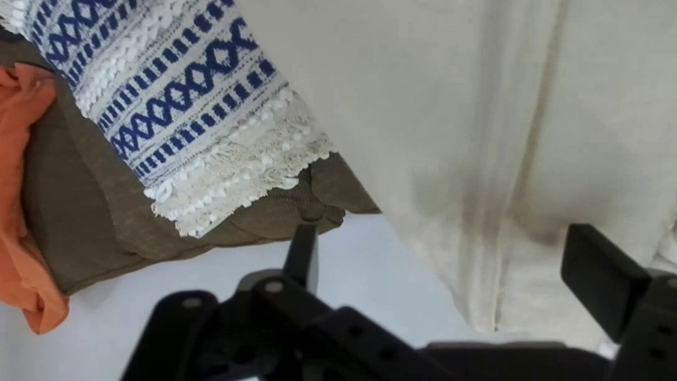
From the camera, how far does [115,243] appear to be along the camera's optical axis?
41.53 inches

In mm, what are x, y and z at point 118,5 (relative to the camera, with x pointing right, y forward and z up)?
(-259, 546, 218)

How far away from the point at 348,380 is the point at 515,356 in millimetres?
35

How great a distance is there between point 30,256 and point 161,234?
465 millimetres

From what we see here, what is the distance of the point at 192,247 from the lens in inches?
37.77

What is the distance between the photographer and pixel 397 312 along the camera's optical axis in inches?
35.00

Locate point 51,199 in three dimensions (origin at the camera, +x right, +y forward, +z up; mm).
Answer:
(-667, 1085, -22)

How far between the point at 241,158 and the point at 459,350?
0.550m

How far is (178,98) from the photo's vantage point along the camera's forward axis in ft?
1.912

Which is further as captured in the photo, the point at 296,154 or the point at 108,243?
the point at 108,243

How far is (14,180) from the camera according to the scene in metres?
1.076

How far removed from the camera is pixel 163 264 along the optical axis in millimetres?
1325

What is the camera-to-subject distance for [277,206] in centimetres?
74.6

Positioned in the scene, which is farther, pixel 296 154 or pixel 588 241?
pixel 296 154

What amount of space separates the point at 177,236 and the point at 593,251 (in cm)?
87.7

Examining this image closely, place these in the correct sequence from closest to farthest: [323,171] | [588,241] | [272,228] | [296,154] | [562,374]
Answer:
[562,374] → [588,241] → [296,154] → [323,171] → [272,228]

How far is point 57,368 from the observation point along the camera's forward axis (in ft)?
4.978
